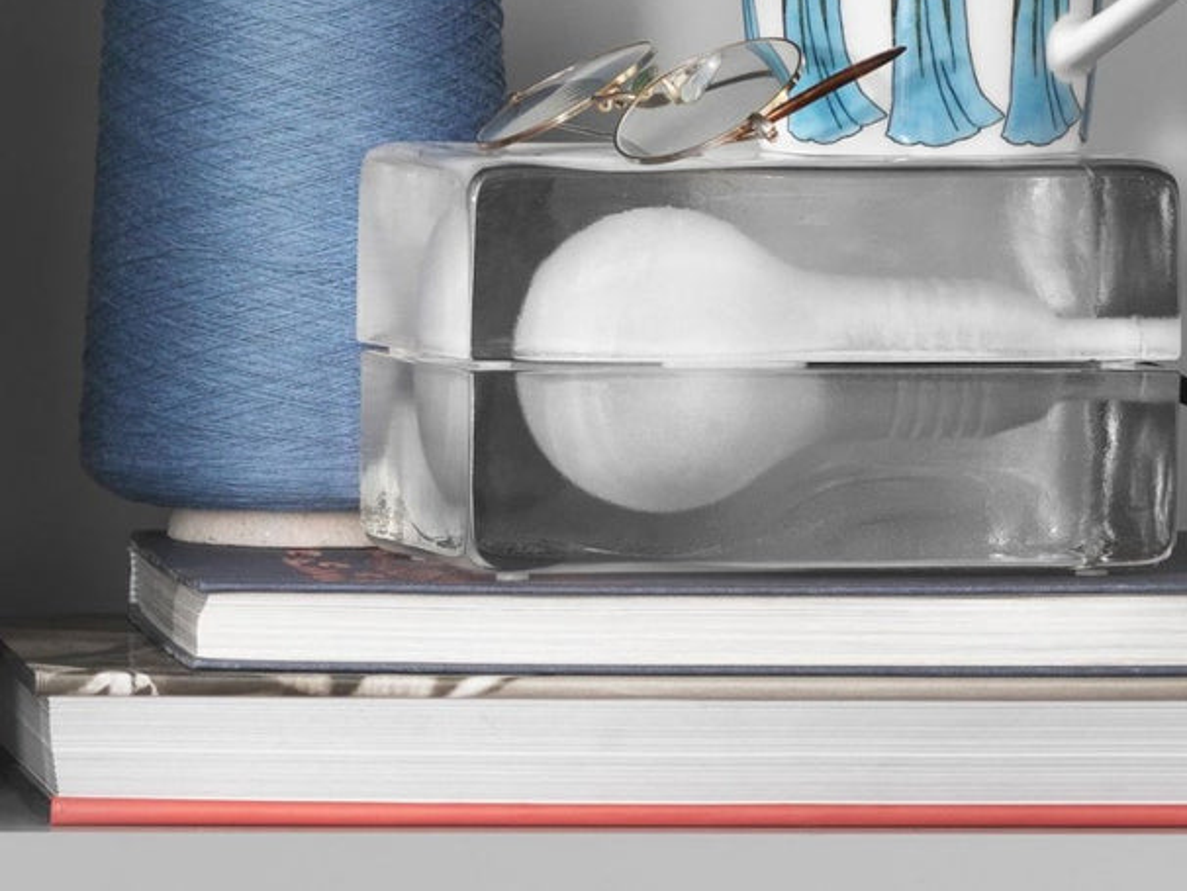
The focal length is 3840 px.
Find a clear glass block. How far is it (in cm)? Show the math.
Position in the image: (764, 257)
Edge pixels: (359, 251), (1176, 263)
Apparent span = √((1176 − 359)² + (263 − 251)²) = 817 px
Actual span ≈ 17.7 cm
Depth = focal length × actual span ÷ apparent span = 3840 × 17.7 ÷ 817 = 83.2 cm
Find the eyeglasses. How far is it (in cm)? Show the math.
Position in the image: (672, 98)
Edge pixels: (476, 134), (900, 51)
Apparent span = √((900 − 476)² + (134 − 51)²) = 432 px
Actual span ≈ 9.6 cm
Depth = focal length × actual span ÷ apparent span = 3840 × 9.6 ÷ 432 = 85.3 cm
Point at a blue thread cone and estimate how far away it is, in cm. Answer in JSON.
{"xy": [265, 140], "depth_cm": 90.1}
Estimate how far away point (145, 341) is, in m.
0.916
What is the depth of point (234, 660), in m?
0.825
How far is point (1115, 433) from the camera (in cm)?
84.5
